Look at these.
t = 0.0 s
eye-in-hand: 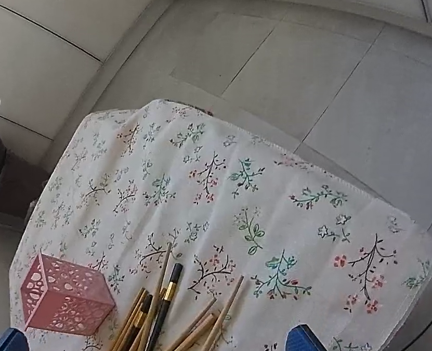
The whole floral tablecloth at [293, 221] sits 0.277 metres from the camera.
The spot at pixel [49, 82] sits 1.169 metres from the camera.
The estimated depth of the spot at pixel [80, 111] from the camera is 1.312 metres.
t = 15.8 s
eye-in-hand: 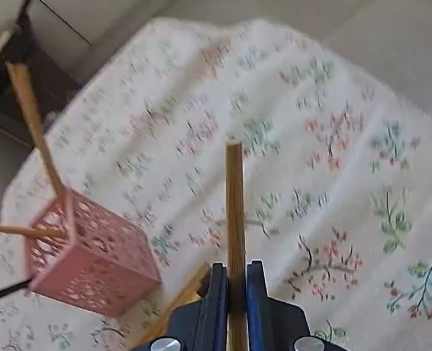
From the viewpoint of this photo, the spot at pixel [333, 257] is 0.248 metres away.
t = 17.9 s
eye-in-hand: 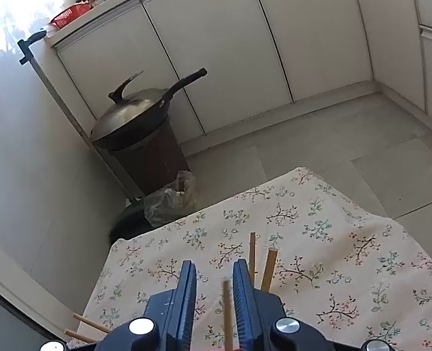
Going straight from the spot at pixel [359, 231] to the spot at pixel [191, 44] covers 0.926 metres.
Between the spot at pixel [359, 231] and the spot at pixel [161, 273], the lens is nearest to the spot at pixel [359, 231].
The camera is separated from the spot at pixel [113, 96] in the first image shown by 1.273 metres.
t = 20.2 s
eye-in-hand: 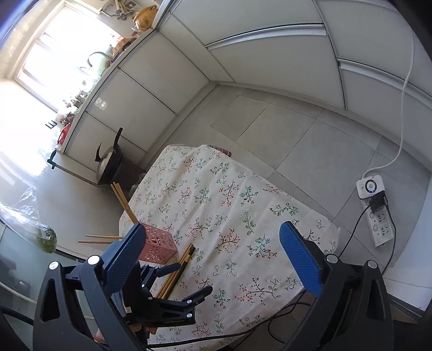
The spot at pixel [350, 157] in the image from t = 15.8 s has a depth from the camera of 0.273 metres.
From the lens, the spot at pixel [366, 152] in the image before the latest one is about 0.937 metres away.
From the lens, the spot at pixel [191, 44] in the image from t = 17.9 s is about 1.047 metres away.
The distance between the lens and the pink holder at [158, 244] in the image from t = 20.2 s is 0.357 metres.
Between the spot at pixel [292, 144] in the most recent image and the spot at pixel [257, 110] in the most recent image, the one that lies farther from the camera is the spot at pixel [257, 110] in the most recent image.
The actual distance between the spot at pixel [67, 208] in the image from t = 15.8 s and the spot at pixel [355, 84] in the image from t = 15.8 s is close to 0.266 metres.
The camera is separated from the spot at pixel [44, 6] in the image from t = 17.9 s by 0.989 metres.
